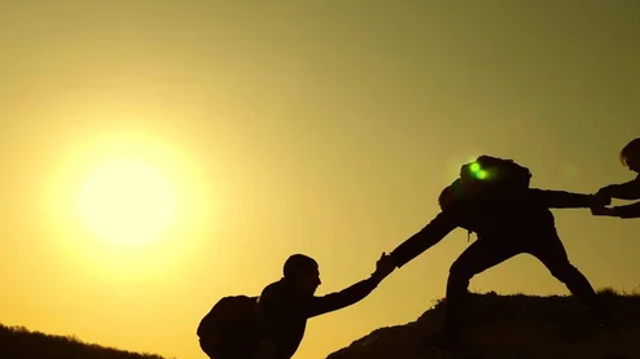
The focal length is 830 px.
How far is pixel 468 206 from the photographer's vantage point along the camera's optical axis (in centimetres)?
944

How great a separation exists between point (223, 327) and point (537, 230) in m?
3.86

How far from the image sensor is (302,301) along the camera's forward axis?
7.65 meters

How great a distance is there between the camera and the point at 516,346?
9.93 meters

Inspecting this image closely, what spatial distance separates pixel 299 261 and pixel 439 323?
15.1ft

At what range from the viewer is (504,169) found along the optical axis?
30.8ft

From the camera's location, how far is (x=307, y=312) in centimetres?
794

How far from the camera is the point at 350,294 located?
8.56 meters

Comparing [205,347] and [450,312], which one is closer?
[205,347]

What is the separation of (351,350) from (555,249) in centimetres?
345

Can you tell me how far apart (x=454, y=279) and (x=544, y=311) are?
192 cm

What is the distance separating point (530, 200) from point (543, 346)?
5.77 ft

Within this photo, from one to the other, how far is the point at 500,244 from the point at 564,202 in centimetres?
96

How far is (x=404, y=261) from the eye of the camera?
9.62 metres

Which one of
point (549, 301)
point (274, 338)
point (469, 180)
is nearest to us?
point (274, 338)

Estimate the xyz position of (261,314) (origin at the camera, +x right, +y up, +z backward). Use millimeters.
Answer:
(-533, -1218, -7448)

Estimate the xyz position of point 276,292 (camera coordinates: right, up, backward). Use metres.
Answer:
(-0.39, -1.02, -7.45)

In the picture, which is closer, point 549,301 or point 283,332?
point 283,332

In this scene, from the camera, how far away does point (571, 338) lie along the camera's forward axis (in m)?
9.76

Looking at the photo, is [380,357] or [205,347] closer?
[205,347]

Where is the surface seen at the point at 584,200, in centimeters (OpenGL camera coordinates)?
(312, -25, -983)

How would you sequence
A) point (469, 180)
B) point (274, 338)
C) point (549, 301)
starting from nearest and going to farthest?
1. point (274, 338)
2. point (469, 180)
3. point (549, 301)

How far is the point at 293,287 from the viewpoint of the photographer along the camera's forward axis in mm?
7481
